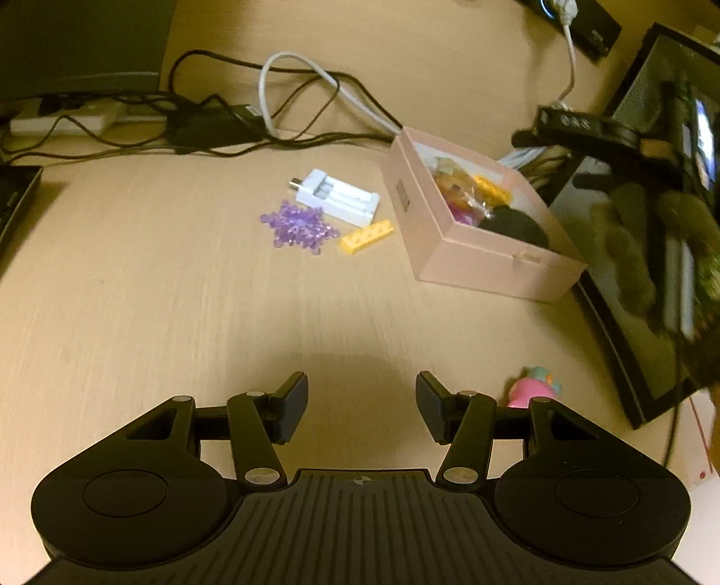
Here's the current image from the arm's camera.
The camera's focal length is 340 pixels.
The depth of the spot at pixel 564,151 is 44.5cm.
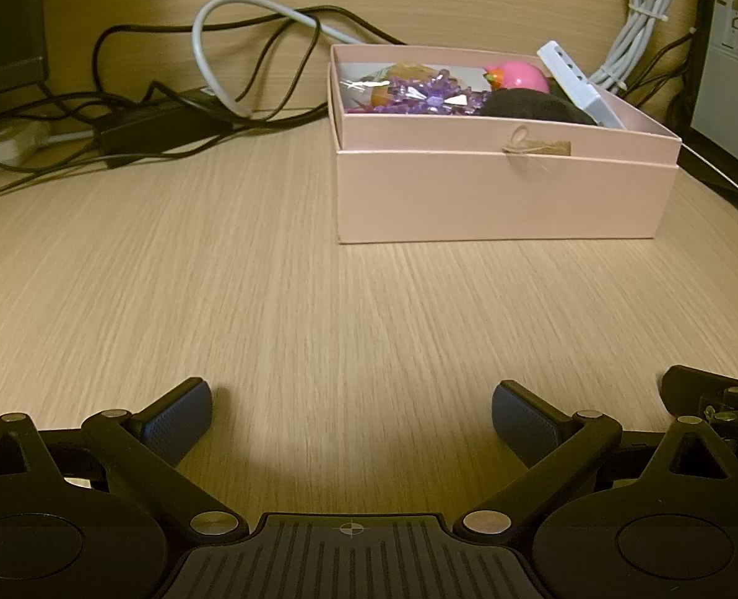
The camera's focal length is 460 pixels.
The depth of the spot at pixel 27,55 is 21.3cm.
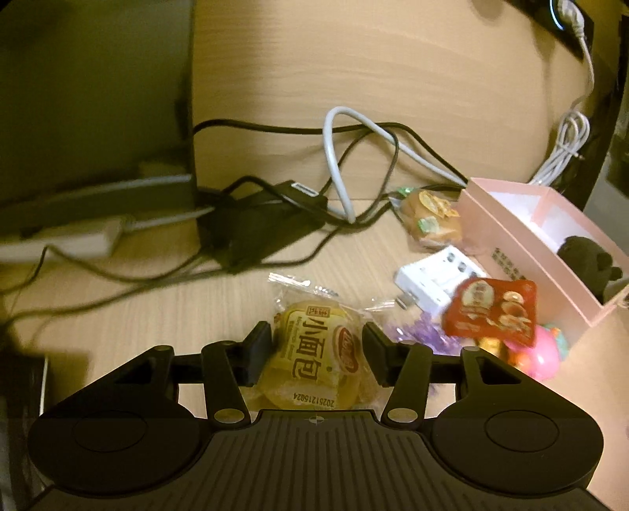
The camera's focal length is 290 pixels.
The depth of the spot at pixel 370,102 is 26.7cm.
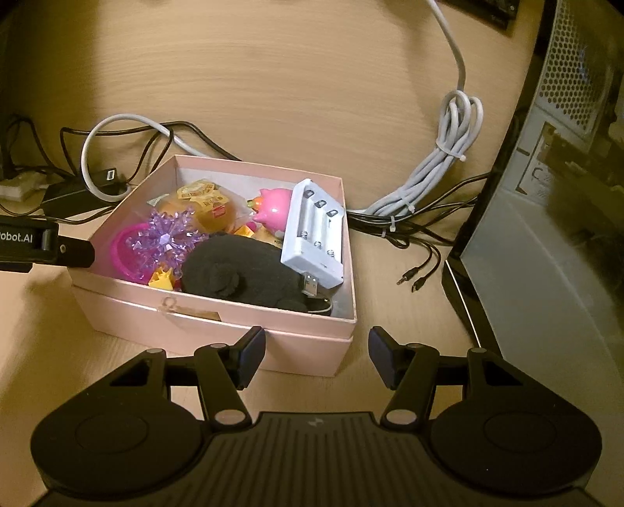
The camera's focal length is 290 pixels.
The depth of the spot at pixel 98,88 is 25.0cm.
